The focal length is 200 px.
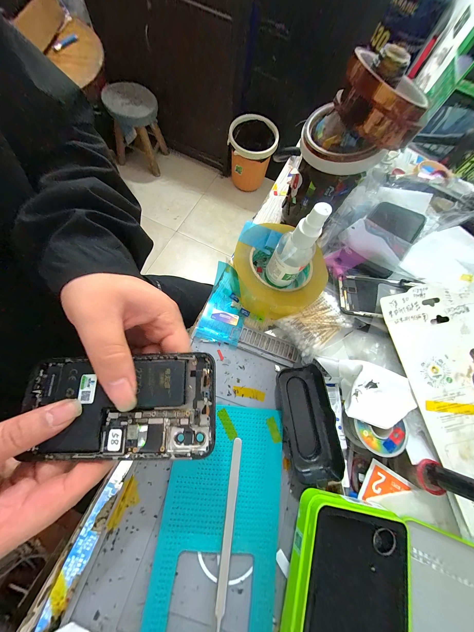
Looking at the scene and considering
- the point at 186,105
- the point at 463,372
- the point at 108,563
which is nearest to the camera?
the point at 108,563

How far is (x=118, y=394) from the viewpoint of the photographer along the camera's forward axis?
128 millimetres

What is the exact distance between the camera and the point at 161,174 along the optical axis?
1305 mm

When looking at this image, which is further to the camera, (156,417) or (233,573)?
(233,573)

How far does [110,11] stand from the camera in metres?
0.934

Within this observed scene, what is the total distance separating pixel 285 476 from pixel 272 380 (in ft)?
0.321

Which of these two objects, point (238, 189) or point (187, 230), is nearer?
point (187, 230)

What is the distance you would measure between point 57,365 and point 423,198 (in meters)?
0.528

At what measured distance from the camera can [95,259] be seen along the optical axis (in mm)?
151

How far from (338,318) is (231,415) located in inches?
6.78

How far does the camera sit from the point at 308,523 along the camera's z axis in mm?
164

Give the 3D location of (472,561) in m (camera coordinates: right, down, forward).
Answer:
(0.204, 0.213, 0.174)

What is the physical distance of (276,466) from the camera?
0.212 m

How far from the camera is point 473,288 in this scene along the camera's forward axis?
23.9 centimetres

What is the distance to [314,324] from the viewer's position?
0.247 metres

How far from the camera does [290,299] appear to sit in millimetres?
241

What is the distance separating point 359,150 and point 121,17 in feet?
5.138

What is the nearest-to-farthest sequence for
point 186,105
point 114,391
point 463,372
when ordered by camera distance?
point 114,391
point 463,372
point 186,105

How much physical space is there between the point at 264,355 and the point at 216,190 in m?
1.411

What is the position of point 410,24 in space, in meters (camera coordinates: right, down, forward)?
(0.238, -0.400, 0.275)

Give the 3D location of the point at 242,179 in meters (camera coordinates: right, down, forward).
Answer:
(0.037, -0.875, 1.285)

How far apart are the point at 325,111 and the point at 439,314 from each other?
0.267 m

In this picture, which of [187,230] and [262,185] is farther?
[262,185]
